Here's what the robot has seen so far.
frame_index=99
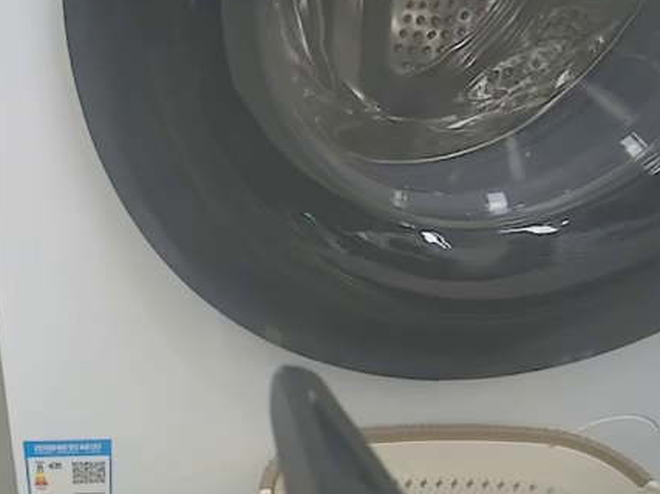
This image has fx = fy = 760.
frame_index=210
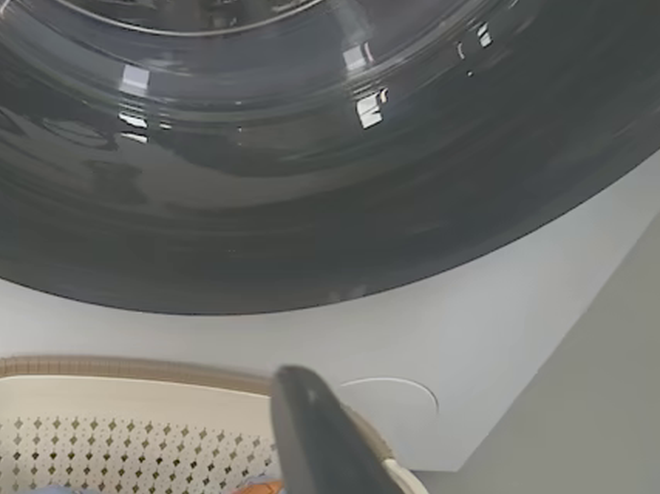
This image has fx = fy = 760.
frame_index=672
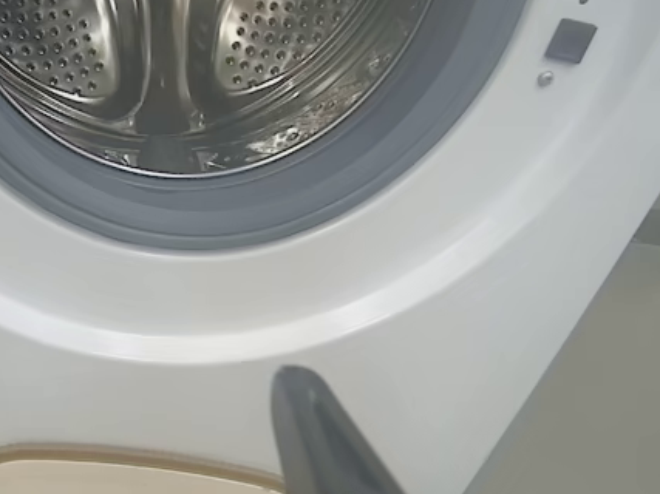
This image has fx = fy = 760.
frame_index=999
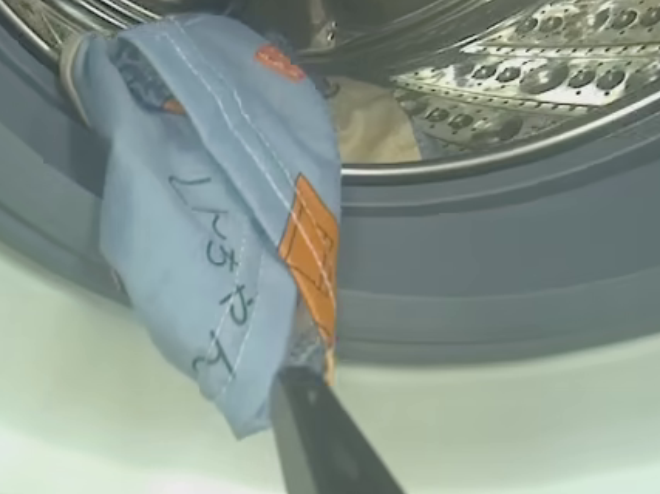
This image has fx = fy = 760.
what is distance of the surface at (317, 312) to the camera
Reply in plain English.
Maybe 18.8 centimetres.

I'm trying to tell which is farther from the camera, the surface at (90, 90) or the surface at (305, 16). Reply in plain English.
The surface at (305, 16) is the more distant one.

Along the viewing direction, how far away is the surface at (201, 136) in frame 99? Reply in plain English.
The camera is 40.2 centimetres from the surface at (201, 136) in frame 99.

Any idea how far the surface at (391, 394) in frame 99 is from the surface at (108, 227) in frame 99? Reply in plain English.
Roughly 25.5 centimetres.

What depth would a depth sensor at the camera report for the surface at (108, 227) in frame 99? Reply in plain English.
Roughly 43.9 centimetres from the viewpoint.

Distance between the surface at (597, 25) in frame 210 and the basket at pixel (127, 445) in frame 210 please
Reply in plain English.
Best guess: 35.9 centimetres.

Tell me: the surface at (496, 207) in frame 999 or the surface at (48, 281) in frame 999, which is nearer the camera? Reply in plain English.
Looks like the surface at (48, 281) in frame 999.

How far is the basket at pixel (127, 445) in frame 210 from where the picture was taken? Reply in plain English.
About 49.6 centimetres.

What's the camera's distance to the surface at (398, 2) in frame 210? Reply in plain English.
Around 37.9 centimetres.

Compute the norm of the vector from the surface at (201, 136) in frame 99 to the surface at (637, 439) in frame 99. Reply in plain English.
About 47.6 centimetres, straight-line.

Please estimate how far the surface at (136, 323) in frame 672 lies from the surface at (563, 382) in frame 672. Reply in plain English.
Straight line: 67.1 centimetres.

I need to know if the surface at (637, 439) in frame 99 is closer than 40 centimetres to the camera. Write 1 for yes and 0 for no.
0

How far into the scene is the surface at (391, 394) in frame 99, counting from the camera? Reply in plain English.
Looks like 58.7 centimetres.

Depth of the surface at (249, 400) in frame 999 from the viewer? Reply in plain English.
Roughly 17.0 centimetres.

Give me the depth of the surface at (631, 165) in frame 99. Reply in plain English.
Roughly 52.8 centimetres.

